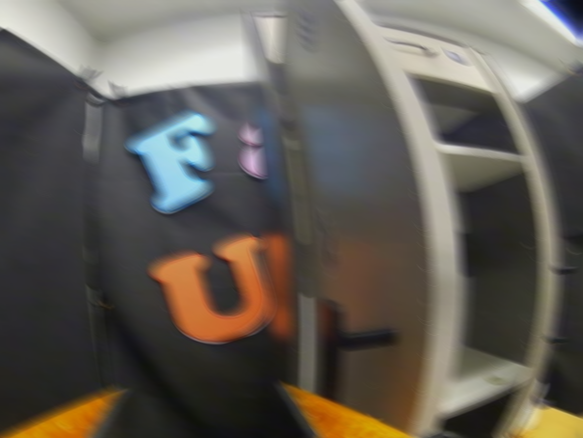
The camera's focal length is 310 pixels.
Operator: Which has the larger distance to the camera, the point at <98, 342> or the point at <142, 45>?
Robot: The point at <142, 45>
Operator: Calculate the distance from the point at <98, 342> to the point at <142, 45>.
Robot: 177.1 cm
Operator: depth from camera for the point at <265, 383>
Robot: 79.8 cm
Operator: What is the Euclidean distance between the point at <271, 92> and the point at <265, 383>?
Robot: 85.2 cm
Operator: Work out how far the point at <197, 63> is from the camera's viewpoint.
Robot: 138.8 cm
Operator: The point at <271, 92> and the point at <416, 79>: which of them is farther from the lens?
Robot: The point at <416, 79>
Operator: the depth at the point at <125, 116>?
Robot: 88.5 cm
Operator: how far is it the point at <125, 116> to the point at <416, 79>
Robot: 89.1 cm
